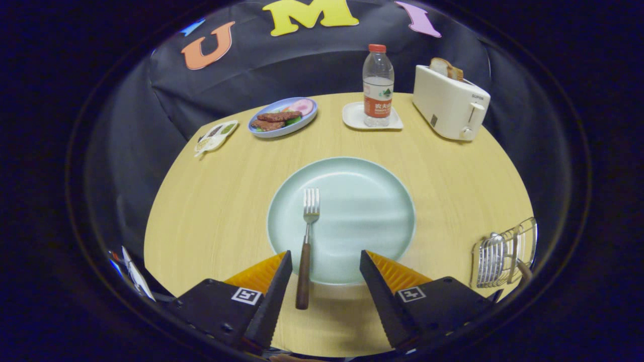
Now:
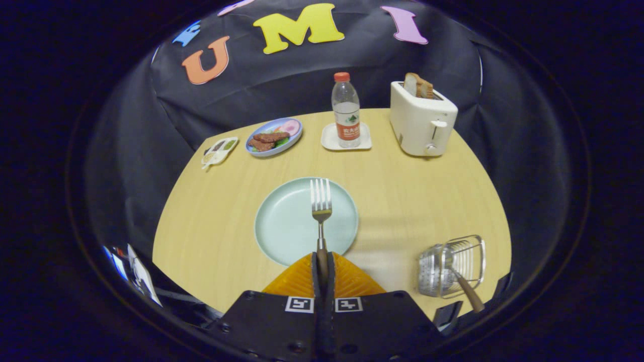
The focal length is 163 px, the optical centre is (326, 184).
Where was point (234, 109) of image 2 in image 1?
[234, 93]
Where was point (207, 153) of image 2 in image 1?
[201, 140]
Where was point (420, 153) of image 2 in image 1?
[456, 136]
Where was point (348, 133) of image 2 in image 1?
[380, 110]
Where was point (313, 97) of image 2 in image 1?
[324, 79]
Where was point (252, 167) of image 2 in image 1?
[257, 150]
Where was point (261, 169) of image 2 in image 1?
[269, 152]
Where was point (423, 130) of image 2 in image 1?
[463, 111]
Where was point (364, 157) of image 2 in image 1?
[396, 138]
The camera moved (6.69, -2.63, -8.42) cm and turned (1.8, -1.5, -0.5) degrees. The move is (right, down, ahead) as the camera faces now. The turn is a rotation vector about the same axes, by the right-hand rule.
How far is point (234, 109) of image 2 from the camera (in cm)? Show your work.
In image 1: (234, 93)
Lens distortion: too large to triangulate
Depth by eye ≈ 64.4 cm
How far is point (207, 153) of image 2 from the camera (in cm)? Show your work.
In image 1: (201, 140)
Lens distortion: too large to triangulate
Depth by eye ≈ 54.5 cm
